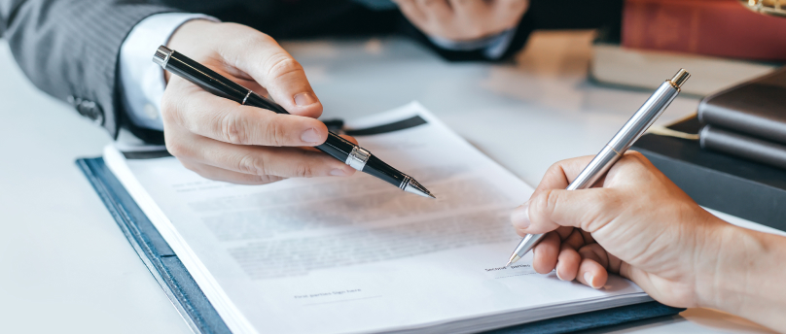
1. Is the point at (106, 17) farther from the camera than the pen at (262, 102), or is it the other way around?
the point at (106, 17)
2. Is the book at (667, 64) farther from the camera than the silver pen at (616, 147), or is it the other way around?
the book
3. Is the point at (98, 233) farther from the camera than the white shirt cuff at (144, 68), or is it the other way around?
the white shirt cuff at (144, 68)
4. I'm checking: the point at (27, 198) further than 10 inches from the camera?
yes
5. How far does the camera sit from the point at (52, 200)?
approx. 17.7 inches
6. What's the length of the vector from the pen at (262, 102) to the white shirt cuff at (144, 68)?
approx. 5.4 inches
